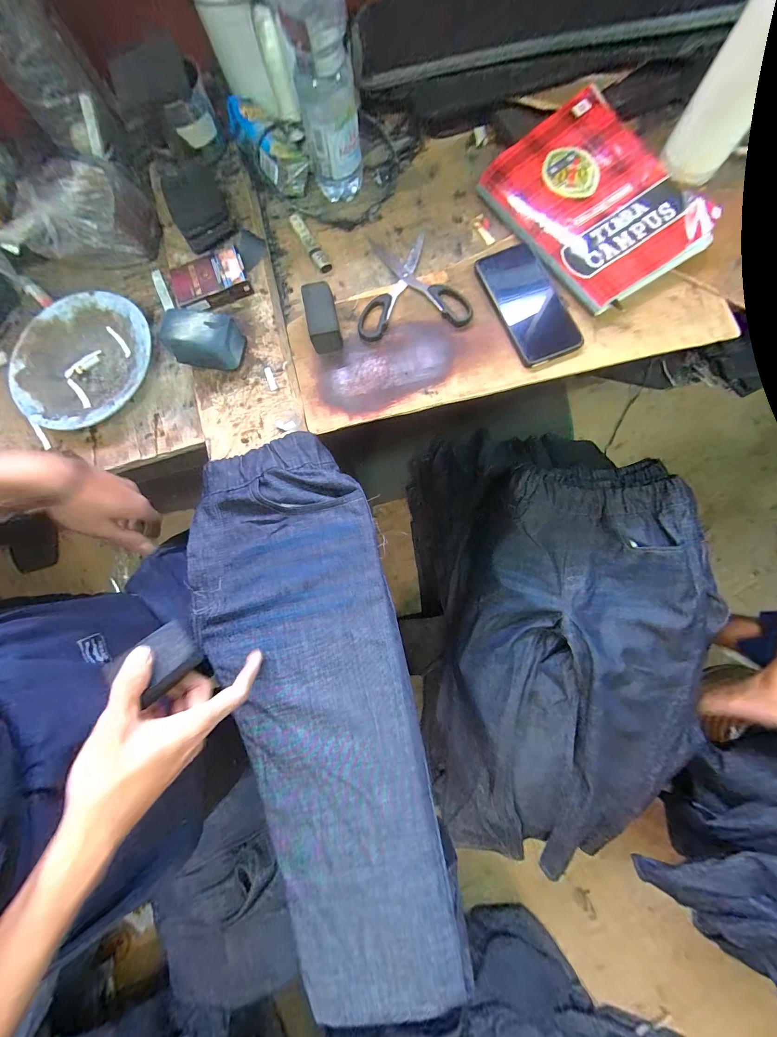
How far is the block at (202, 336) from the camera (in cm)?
43.2
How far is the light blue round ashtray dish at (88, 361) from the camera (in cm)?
46.8
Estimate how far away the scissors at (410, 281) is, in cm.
46.9
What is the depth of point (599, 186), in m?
0.439
